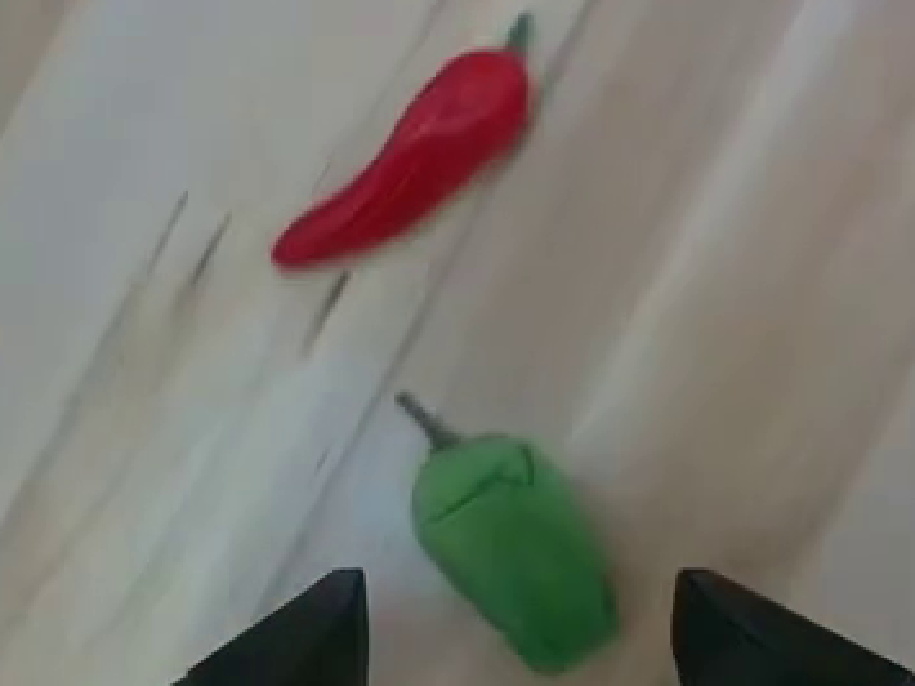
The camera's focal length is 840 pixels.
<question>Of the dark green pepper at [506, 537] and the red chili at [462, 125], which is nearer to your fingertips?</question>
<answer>dark green pepper</answer>
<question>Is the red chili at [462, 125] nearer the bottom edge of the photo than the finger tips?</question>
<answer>no</answer>
